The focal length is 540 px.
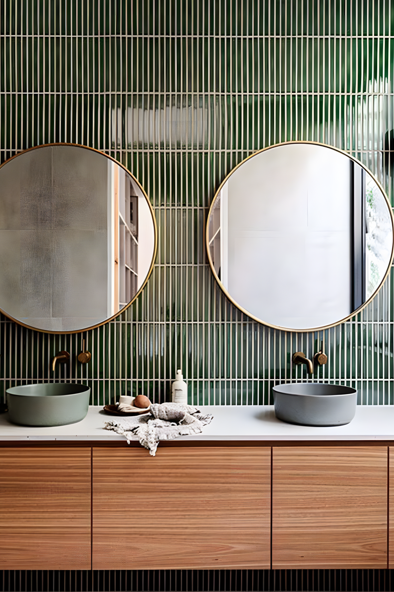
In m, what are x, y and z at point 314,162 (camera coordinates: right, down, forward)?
(0.54, -0.61, 2.52)

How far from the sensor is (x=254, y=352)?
2.51 metres

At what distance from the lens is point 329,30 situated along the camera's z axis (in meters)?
2.54

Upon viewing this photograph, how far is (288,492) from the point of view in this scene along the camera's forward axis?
2008 mm

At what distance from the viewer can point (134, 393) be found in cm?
249

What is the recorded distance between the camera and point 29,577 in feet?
7.99

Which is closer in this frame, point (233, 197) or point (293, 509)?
point (293, 509)

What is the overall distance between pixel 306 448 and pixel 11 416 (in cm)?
115

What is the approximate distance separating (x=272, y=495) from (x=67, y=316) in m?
1.17

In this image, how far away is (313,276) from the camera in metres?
2.51

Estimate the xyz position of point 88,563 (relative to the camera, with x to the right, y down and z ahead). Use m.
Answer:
(-0.40, 0.99, 1.98)

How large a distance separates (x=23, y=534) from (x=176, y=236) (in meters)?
1.39

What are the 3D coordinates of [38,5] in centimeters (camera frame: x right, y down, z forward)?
(-73, -133, 248)

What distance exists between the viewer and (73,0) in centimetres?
249

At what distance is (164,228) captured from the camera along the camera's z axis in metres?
2.50

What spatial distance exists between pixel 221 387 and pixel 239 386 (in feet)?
0.27

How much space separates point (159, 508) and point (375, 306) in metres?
1.34

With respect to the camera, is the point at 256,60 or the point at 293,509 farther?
the point at 256,60

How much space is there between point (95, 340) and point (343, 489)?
1.23 meters

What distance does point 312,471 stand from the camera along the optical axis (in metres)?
2.01
